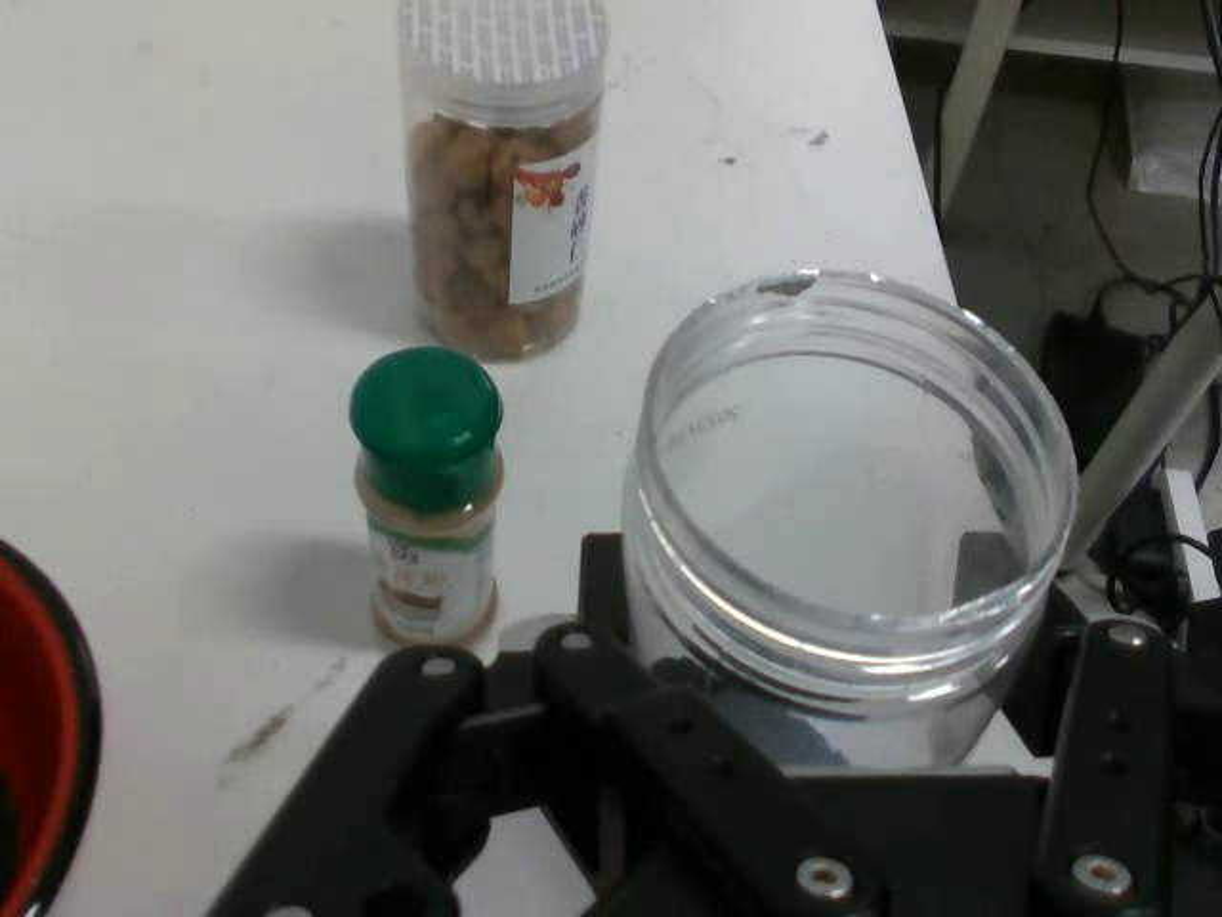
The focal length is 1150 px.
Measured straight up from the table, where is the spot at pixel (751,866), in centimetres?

21.9 centimeters.

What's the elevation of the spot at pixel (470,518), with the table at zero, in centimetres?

7.2 centimeters.

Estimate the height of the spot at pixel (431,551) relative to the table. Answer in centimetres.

6.1 centimeters.

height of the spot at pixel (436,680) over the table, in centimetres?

18.7 centimeters.

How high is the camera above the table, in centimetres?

31.2 centimeters.

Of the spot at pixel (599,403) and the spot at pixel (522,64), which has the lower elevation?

The spot at pixel (599,403).

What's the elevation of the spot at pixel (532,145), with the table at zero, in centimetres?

9.5 centimeters.

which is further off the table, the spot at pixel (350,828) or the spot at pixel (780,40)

The spot at pixel (350,828).

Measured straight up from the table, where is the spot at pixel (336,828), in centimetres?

20.4 centimeters.

